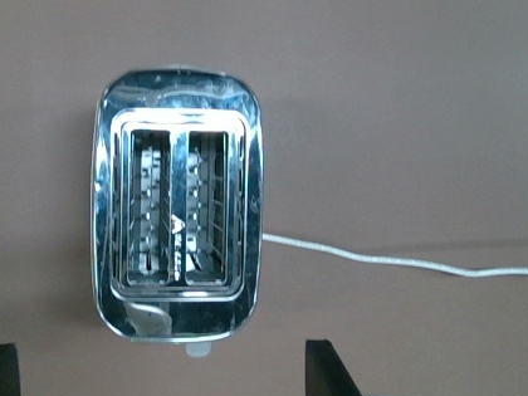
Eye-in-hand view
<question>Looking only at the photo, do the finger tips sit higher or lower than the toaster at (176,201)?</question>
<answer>The finger tips are lower in the photo.</answer>
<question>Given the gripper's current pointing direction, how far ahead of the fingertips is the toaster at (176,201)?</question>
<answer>Moving straight along its axis, the tool tip reaches the level of the toaster at (176,201) after 27.5cm.</answer>
